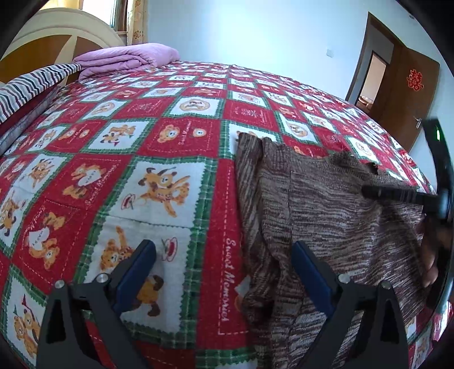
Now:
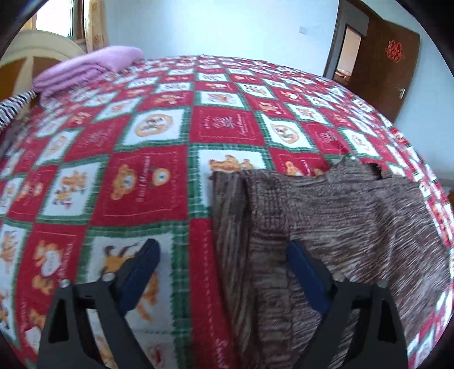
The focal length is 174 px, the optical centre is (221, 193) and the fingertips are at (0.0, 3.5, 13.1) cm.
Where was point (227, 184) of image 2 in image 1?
[248, 140]
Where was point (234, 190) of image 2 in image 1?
[253, 144]
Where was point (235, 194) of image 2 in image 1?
[254, 147]
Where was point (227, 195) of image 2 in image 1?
[248, 146]
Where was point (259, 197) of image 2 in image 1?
[270, 150]
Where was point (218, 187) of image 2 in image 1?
[242, 141]
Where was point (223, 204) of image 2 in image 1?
[244, 151]
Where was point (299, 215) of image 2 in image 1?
[298, 167]
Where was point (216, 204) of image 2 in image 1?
[239, 151]
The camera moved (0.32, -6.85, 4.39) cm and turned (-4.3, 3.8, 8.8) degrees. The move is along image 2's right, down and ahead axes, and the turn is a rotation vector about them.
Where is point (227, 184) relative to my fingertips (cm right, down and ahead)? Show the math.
Same point in image 1: (248, 140)
Lens distortion: small
Corrected for the turn = (248, 140) rotated by (4.3, -3.8, -8.8) degrees = (227, 123)
Parallax in y = 123 - 184 = -61 px
Pixels from centre = 123 - 193 = -70 px
Depth = (focal length * move down - pixels from centre * move ahead) / parallax = (174 * (-6.85) - (-70) * 4.39) / (-61) = (-1191.9 - (-307.3)) / (-61) = -884.6 / (-61) = 14.5 cm
Right of the camera = (x - centre x) * depth / focal length = (227 - 221) * 14.5 / 174 = 0.5 cm
Down from the camera = (y - centre y) * depth / focal length = (184 - 193) * 14.5 / 174 = -0.8 cm
Offset = (right, down, depth) - fingertips = (0.5, -0.8, 14.5) - (0.0, 3.5, 13.1) = (0.5, -4.3, 1.4) cm
Between the fingers? no
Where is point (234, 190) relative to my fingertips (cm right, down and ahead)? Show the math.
Same point in image 1: (253, 144)
Lens distortion: small
Corrected for the turn = (253, 144) rotated by (4.3, -3.8, -8.8) degrees = (233, 127)
Parallax in y = 127 - 190 = -63 px
Pixels from centre = 127 - 193 = -66 px
Depth = (focal length * move down - pixels from centre * move ahead) / parallax = (174 * (-6.85) - (-66) * 4.39) / (-63) = (-1191.9 - (-289.74)) / (-63) = -902.16 / (-63) = 14.3 cm
Right of the camera = (x - centre x) * depth / focal length = (234 - 221) * 14.3 / 174 = 1.1 cm
Down from the camera = (y - centre y) * depth / focal length = (190 - 193) * 14.3 / 174 = -0.2 cm
Offset = (right, down, depth) - fingertips = (1.1, -0.2, 14.3) - (0.0, 3.5, 13.1) = (1.1, -3.7, 1.2) cm
Between the fingers? no
